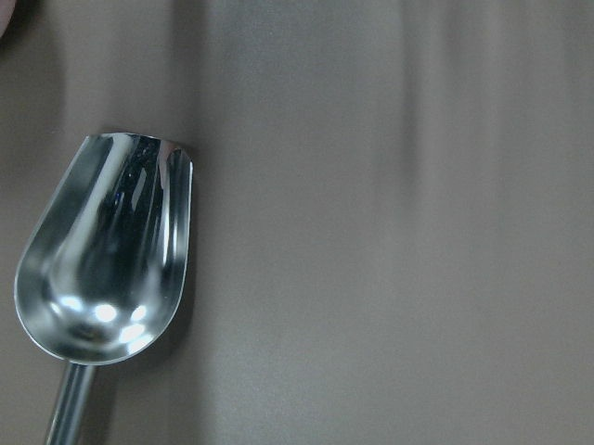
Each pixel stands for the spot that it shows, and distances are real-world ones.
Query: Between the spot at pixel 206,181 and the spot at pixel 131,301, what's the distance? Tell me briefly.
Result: They're about 0.094 meters apart.
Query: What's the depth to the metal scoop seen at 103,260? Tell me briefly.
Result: The depth is 0.266 meters.
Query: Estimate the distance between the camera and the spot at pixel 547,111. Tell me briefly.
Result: Depth: 0.315 meters.
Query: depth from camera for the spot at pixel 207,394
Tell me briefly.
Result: 0.303 meters from the camera.
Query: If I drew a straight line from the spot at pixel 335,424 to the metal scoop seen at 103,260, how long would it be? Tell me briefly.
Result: My estimate is 0.196 meters.
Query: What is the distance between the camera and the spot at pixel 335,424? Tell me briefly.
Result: 0.309 meters, roughly.
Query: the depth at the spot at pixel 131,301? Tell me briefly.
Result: Around 0.268 meters.
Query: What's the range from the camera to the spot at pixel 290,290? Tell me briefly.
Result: 0.306 meters from the camera.
